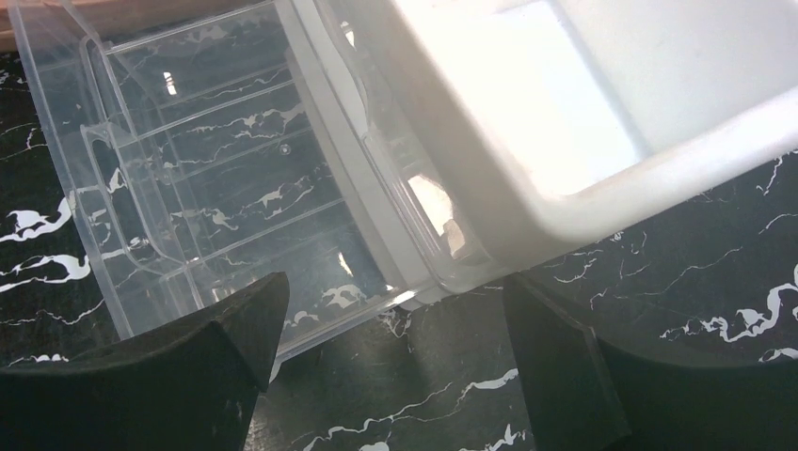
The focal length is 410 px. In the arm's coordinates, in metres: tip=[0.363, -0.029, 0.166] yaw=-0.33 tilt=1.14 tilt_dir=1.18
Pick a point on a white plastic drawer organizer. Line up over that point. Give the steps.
White plastic drawer organizer: pixel (333, 140)
Where the gripper would land: (366, 310)
Error right in the image ≈ -0.028 m
Error up in the image ≈ 0.132 m
Image right, in the arm's axes = (cos(yaw), sin(yaw)) = (cos(-0.33), sin(-0.33)) = (0.946, -0.324)
Image up, in the arm's axes = (-sin(yaw), cos(yaw)) = (0.324, 0.946)
Move = error right × image right + error up × image up = -0.028 × (0.946, -0.324) + 0.132 × (0.324, 0.946) = (0.016, 0.134) m
Goal = tip + move = (0.363, -0.029) + (0.016, 0.134) = (0.379, 0.105) m
Length of the move = √(0.016² + 0.134²) = 0.135 m
Lined up before the move (within 0.02 m)? 0.135 ≥ 0.02, so no
